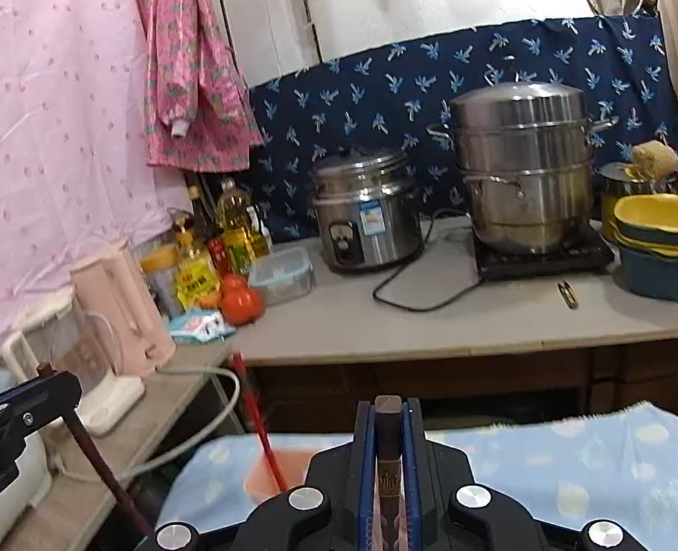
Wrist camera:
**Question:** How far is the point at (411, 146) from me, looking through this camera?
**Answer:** 111.7 centimetres or so.

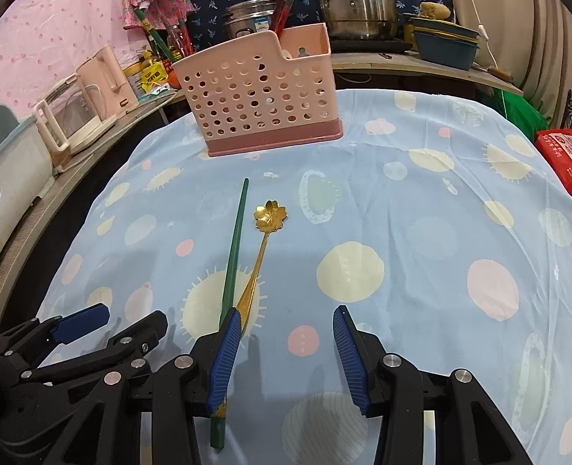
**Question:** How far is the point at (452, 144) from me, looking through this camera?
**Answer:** 23.4 centimetres or so.

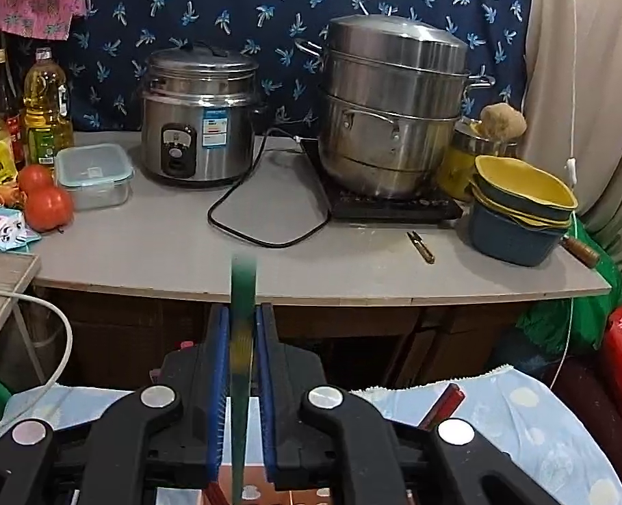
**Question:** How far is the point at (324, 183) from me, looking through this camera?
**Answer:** 82.0 centimetres or so.

